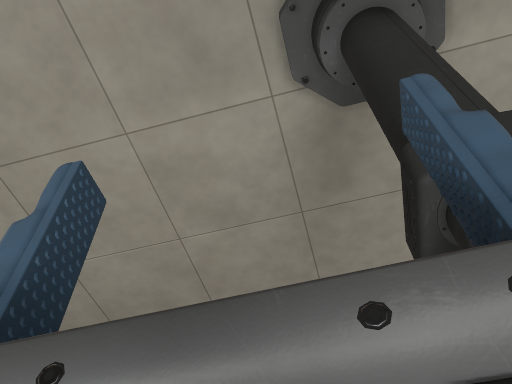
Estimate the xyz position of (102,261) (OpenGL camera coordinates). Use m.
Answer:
(-0.637, -0.289, -1.812)

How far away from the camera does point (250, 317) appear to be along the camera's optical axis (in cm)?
6.7

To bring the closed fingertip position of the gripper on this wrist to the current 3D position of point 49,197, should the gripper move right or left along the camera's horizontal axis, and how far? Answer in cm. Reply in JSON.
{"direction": "left", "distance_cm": 6.0}

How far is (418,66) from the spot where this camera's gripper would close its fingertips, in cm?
73.8

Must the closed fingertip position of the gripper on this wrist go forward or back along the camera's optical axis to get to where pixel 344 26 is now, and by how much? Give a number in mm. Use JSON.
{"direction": "forward", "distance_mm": 975}

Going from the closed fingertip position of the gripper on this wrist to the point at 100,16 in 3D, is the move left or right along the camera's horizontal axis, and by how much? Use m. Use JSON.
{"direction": "left", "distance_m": 0.431}

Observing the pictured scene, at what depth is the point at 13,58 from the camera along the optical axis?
1288 mm

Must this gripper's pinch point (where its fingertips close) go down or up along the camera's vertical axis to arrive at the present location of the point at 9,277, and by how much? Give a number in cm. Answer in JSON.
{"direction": "down", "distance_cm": 3.8}

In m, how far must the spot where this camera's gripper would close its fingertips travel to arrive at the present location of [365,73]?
0.847

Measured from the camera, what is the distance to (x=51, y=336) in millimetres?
74

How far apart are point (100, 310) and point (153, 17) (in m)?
1.360

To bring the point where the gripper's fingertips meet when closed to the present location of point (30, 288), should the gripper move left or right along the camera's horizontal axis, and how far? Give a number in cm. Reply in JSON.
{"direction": "left", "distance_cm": 5.3}

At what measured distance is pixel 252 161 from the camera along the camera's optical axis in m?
1.538

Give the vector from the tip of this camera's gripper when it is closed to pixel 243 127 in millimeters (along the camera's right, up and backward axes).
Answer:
(-36, 198, -1301)

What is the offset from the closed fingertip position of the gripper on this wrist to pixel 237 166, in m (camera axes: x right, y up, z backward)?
(-0.060, 0.074, -1.395)

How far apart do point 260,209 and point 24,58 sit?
923 millimetres

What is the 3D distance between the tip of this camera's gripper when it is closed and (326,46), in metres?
1.088

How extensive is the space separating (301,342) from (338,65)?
3.962ft

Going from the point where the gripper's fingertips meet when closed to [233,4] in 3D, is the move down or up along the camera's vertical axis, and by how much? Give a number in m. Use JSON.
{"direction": "up", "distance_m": 0.507}

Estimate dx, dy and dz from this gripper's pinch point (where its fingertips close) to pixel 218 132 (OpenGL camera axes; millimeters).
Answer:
(-120, 183, -1309)
